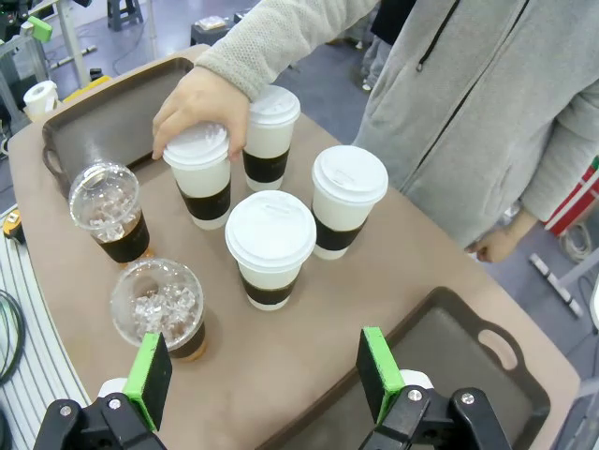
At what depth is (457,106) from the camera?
0.46 m

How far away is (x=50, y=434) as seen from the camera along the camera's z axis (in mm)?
63

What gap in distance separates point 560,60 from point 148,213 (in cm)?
65.4

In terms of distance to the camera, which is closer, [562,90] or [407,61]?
[562,90]

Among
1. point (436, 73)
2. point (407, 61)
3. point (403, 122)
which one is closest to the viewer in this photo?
point (436, 73)

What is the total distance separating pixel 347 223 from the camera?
0.41m

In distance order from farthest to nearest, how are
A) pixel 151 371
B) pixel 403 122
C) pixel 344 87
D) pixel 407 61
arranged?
pixel 344 87, pixel 403 122, pixel 407 61, pixel 151 371

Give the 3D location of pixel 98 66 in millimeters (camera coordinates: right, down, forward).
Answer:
(-1718, -1430, 2282)

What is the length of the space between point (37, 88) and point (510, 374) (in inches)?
87.52

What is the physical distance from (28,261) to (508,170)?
966mm

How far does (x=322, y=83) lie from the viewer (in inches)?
91.36

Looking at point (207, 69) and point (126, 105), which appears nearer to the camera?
point (207, 69)

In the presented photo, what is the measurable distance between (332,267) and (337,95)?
81.02 inches

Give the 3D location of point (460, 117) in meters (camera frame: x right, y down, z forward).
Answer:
(0.251, -0.181, 0.467)

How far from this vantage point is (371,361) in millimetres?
126

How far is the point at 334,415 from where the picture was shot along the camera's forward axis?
0.38 meters

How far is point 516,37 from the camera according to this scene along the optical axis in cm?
33.3

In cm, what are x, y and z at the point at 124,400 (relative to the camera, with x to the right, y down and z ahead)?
(-5.5, 5.2, 8.7)

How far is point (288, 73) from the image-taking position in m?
2.35

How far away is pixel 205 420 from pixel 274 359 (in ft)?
0.39

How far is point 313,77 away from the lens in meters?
2.35

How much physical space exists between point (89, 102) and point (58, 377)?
0.59 m

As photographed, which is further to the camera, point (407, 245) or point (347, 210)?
point (407, 245)
